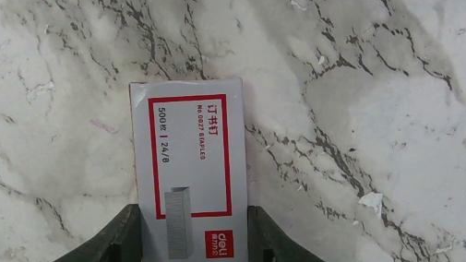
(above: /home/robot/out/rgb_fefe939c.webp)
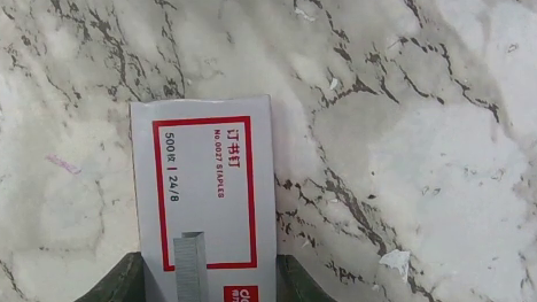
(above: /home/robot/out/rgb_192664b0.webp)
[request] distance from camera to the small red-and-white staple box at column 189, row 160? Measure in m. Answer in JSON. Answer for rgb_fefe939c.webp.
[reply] {"value_m": 0.146}
